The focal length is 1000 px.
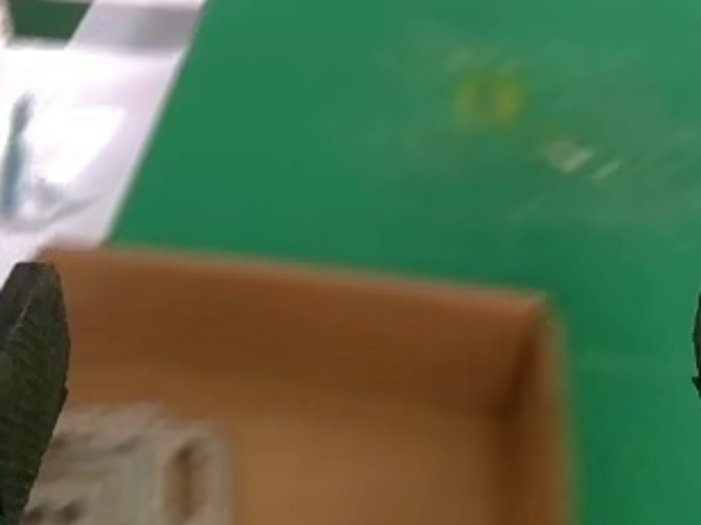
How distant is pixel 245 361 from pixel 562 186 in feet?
0.602

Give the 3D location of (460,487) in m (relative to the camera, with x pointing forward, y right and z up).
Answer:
(0.364, 0.039, -0.081)

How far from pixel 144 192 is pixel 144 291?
0.110 meters

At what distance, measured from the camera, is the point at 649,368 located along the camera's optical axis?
394 millimetres

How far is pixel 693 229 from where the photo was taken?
1.489 ft

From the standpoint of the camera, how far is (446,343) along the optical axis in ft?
1.192

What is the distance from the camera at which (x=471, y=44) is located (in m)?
0.559

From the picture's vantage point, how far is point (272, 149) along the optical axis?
19.06 inches

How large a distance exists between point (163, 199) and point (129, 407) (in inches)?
4.40

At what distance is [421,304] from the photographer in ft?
1.152

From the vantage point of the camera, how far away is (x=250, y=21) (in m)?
0.567

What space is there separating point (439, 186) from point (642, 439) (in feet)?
0.508

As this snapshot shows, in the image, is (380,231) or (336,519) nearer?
(336,519)

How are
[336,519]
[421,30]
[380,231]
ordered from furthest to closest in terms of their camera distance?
[421,30], [380,231], [336,519]

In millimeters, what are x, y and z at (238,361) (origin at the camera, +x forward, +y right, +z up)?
(378, -43, -38)

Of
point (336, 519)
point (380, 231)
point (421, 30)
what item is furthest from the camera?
point (421, 30)

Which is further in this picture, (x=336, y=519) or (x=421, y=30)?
(x=421, y=30)

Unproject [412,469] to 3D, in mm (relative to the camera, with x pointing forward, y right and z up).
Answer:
(367, 22, -75)

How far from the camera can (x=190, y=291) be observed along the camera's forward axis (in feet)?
1.169

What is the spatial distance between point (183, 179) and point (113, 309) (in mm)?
114

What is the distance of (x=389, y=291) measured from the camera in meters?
0.348

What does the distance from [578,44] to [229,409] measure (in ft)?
1.015
